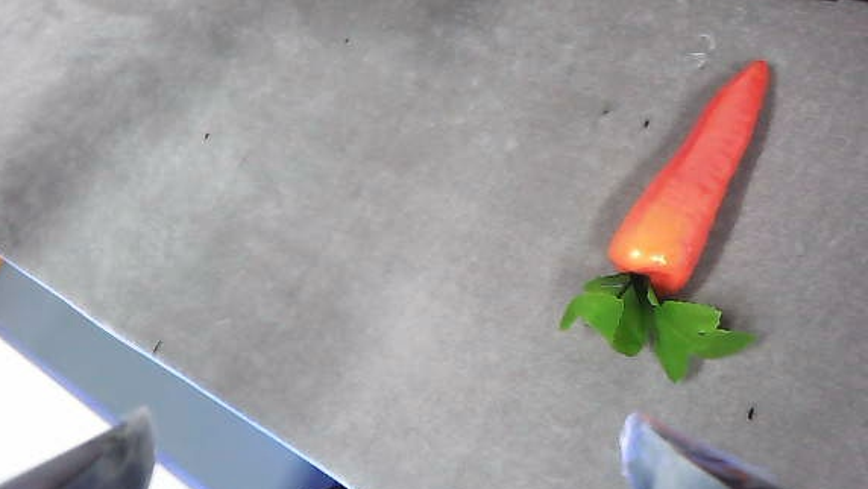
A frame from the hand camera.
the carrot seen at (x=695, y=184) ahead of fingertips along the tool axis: 214 mm
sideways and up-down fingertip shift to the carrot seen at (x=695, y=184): right 146 mm and up 5 mm
